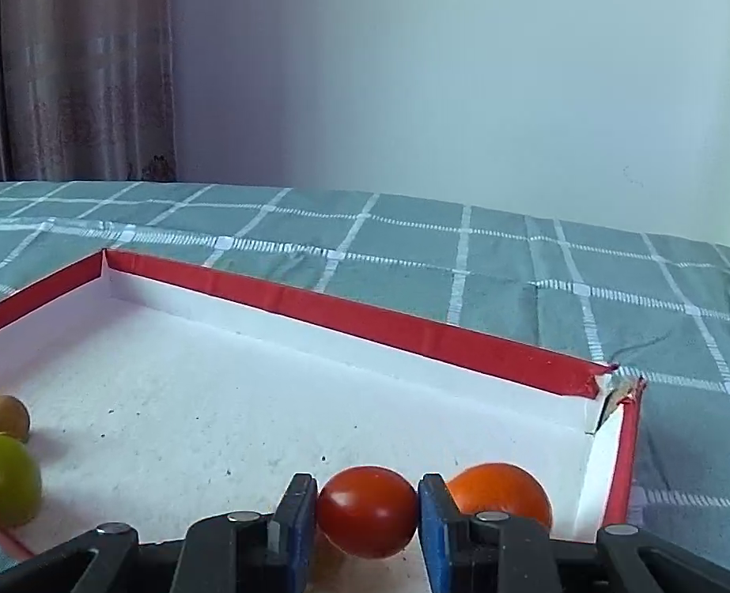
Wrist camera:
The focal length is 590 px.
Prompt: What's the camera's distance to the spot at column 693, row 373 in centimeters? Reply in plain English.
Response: From the lens, the spot at column 693, row 373 is about 32.1 centimetres away.

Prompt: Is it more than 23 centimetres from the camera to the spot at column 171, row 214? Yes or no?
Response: yes

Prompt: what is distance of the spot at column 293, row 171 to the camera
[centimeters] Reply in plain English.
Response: The depth of the spot at column 293, row 171 is 122.7 centimetres.

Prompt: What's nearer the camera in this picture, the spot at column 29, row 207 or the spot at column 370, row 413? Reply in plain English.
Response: Measured from the camera, the closer of the spot at column 29, row 207 and the spot at column 370, row 413 is the spot at column 370, row 413.

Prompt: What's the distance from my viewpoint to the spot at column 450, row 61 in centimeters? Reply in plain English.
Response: The camera sees the spot at column 450, row 61 at a depth of 100.3 centimetres.

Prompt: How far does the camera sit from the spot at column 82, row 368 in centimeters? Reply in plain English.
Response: Relative to the camera, the spot at column 82, row 368 sits at a depth of 29.4 centimetres.

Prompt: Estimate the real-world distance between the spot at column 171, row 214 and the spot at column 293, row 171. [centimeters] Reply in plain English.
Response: The spot at column 171, row 214 and the spot at column 293, row 171 sit about 72.9 centimetres from each other.

